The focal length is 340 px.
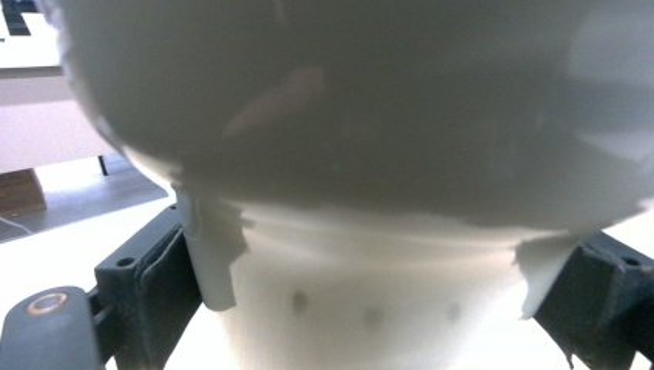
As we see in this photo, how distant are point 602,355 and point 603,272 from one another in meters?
0.018

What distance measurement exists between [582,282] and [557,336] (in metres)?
0.015

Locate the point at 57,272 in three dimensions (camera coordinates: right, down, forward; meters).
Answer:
(-0.259, 0.084, 0.319)

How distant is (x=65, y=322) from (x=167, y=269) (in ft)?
0.063

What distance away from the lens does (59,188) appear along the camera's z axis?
1865 mm

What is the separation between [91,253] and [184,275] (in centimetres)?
34.6

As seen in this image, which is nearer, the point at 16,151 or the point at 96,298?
the point at 96,298

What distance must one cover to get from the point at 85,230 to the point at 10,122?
127.2 centimetres

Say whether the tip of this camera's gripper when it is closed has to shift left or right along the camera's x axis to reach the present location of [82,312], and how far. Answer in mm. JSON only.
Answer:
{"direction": "left", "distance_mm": 52}

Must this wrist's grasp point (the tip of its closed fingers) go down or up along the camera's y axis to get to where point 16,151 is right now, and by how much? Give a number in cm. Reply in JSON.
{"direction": "up", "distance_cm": 13.6}

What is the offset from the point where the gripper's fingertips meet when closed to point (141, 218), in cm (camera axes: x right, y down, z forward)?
(-23.6, 3.2, 29.2)

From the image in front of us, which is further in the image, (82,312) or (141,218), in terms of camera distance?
(141,218)

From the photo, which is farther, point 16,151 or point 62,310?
point 16,151

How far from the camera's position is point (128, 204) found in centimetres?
174.0

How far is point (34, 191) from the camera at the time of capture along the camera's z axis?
5.376 ft

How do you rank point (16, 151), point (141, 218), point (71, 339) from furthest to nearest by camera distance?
point (16, 151)
point (141, 218)
point (71, 339)

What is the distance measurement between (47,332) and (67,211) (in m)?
2.037

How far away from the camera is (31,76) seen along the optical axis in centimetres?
122.7

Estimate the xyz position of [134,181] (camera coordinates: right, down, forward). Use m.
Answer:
(-1.144, -0.025, 1.983)

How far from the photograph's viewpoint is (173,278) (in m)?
0.073

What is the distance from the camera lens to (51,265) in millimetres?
326

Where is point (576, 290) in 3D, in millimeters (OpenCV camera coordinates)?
(53, 23, 71)

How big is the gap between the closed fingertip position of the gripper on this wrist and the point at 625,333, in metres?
0.072

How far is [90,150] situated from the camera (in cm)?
142.2

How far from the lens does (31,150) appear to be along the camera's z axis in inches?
51.16

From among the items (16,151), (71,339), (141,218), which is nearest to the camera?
(71,339)

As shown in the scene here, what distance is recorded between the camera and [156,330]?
0.225 ft
